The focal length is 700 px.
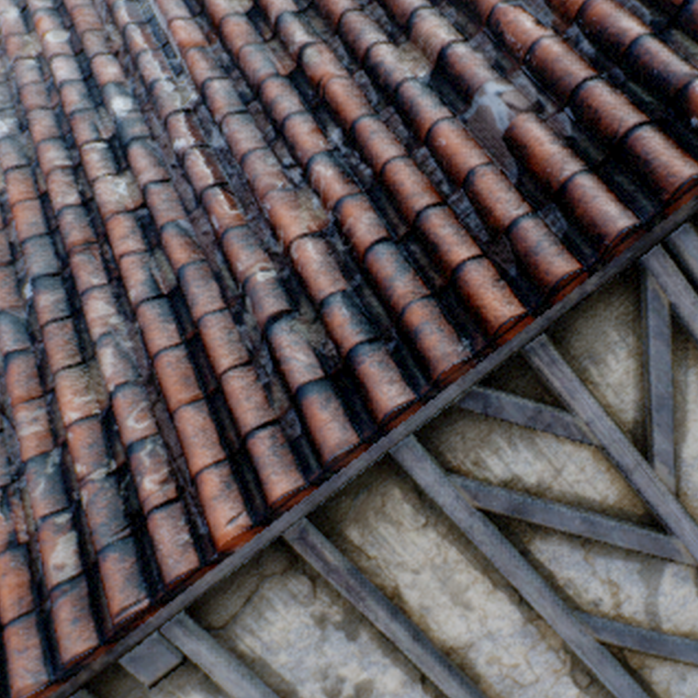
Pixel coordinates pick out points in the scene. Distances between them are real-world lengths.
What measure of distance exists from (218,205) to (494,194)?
0.99 m

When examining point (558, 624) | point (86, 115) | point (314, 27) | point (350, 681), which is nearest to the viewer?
point (558, 624)

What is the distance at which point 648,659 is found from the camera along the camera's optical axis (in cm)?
224

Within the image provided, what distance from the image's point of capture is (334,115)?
7.56 feet

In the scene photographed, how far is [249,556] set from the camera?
216 centimetres

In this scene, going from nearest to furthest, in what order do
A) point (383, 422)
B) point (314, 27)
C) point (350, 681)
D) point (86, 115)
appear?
1. point (383, 422)
2. point (350, 681)
3. point (314, 27)
4. point (86, 115)

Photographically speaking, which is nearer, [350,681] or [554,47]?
[554,47]

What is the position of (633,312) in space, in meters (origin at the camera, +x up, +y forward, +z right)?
(0.10, 1.88, 0.81)

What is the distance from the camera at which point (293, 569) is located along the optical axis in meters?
2.22

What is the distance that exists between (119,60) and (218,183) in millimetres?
1057

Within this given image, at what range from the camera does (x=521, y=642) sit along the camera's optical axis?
2.25 m

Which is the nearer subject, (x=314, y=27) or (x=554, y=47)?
(x=554, y=47)

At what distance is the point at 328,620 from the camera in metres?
2.27

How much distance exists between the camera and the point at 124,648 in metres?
2.29

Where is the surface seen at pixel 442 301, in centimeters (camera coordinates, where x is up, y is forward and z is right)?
(13, 189, 26)

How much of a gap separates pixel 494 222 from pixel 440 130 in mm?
363

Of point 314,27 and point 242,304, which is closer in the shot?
point 242,304

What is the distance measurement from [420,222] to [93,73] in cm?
195

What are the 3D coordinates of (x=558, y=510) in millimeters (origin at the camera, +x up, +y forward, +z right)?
(-477, 2061, 633)

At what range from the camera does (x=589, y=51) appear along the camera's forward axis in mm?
1883

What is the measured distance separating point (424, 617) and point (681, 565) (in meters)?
0.82

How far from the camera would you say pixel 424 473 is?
6.72 ft

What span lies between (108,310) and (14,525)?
0.73 m
